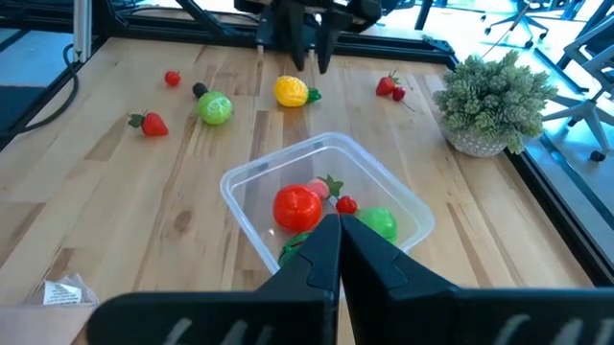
The arm nudges the red fruit at 150,123 directly toward the red tomato at 297,204. In which image direction does the red fruit at 150,123 move, left or right?
(a) left (b) right
(b)
Putting the green ball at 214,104 into the spot the green fruit at 376,217 currently occupies means moving it which way in the image, right or left?
(a) right (b) left
(a)
Which of the two gets the larger horizontal pixel coordinate, the red fruit at 150,123 or the green fruit at 376,217?
(a) the red fruit (b) the green fruit
(b)
